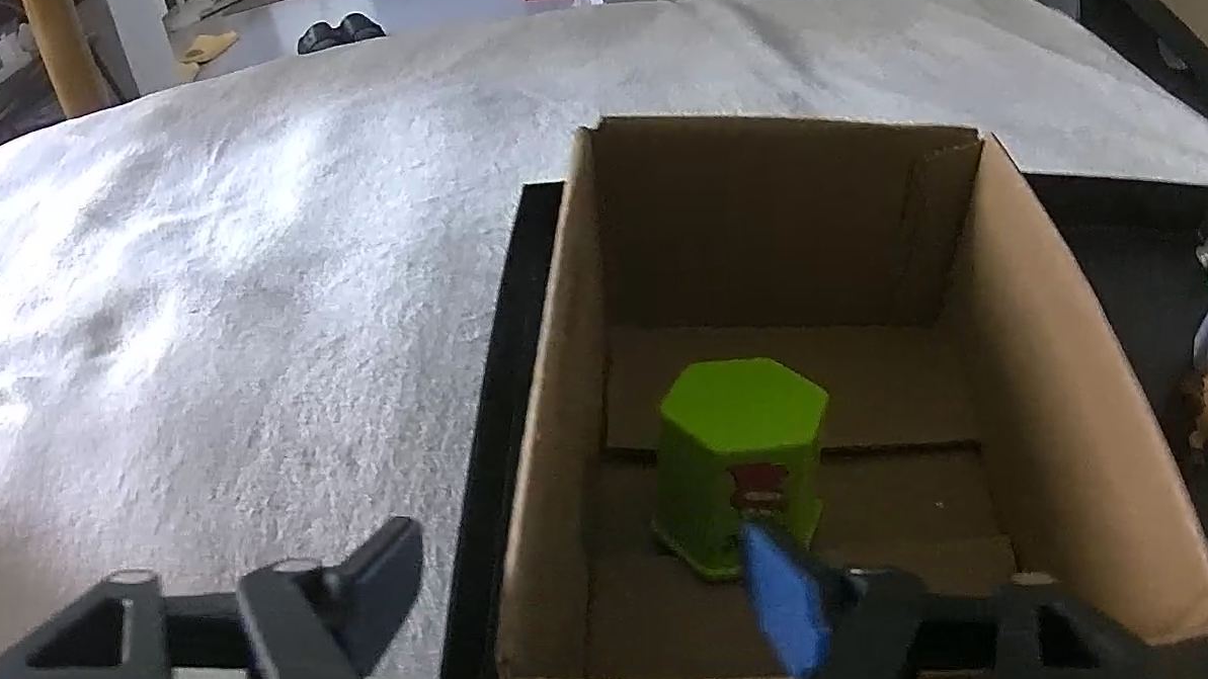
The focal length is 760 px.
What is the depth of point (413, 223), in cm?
39.1
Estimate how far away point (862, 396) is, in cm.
25.5
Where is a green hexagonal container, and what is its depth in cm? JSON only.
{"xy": [740, 457], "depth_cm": 18.7}
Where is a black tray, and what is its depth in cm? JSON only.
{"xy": [1130, 245], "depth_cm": 31.1}
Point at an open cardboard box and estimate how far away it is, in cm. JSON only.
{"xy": [1069, 387], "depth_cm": 17.2}
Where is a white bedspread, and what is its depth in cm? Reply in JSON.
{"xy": [188, 285], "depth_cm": 37.3}
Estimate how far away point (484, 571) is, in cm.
20.7
